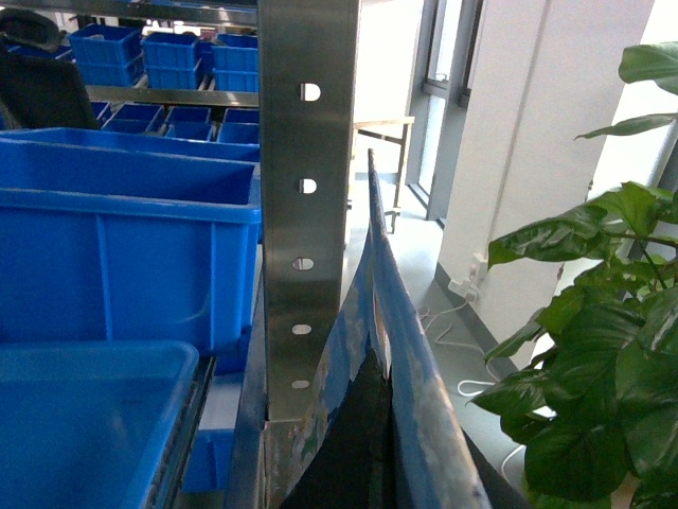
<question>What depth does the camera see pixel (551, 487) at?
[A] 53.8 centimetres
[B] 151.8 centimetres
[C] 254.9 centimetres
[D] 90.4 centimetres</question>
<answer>D</answer>
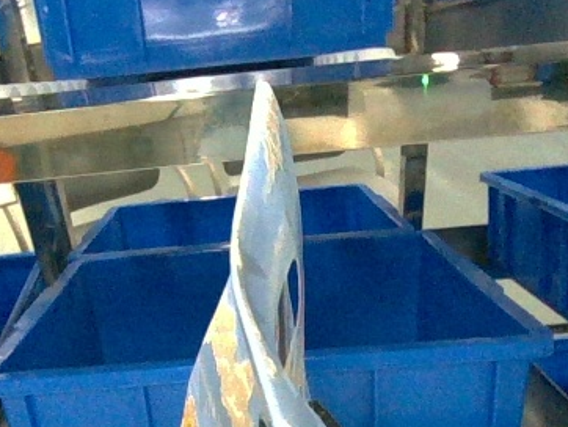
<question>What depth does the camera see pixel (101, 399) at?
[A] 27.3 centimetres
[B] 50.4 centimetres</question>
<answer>B</answer>
